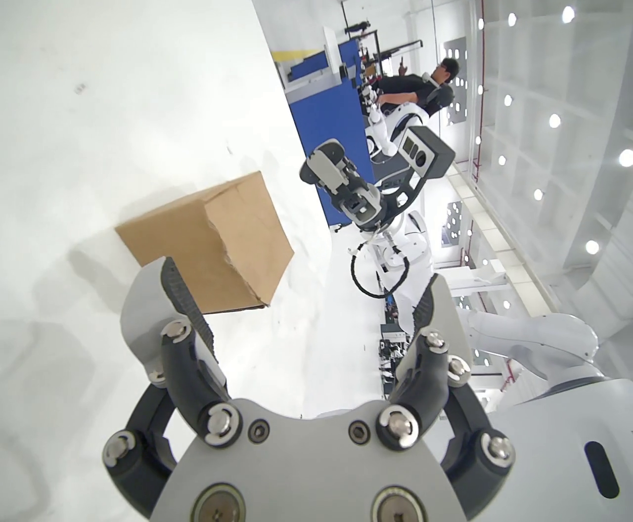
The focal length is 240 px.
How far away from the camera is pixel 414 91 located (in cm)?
209.1

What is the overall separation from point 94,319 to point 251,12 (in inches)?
21.17

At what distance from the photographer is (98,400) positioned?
131 millimetres

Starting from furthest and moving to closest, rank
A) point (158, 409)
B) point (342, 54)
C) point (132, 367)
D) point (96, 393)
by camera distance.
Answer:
1. point (342, 54)
2. point (132, 367)
3. point (96, 393)
4. point (158, 409)

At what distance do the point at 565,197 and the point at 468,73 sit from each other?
10.486 feet

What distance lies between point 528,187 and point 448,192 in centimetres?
150.0

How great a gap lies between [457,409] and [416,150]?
11.34 inches

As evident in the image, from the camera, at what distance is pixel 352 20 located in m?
4.37

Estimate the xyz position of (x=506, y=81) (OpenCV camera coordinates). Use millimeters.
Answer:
(3832, -3611, 4185)

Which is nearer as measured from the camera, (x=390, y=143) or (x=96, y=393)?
(x=96, y=393)

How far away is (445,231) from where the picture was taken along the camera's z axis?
5707mm

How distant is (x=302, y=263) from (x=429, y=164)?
276 millimetres

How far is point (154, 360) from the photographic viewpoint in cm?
7.7

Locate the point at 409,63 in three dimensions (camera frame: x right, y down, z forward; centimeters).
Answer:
(208.8, -421.7, 462.7)

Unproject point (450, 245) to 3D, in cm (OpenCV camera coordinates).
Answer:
(351.4, -54.4, 575.8)

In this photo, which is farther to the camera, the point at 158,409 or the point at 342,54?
the point at 342,54

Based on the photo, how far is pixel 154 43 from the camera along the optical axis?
7.75 inches

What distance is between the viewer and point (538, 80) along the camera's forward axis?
3589mm

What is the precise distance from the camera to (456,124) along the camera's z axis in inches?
203.57

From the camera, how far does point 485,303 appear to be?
5.74 m

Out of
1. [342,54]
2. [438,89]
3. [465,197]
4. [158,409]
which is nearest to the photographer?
[158,409]

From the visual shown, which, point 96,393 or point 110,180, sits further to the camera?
point 110,180

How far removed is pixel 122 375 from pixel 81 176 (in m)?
0.13
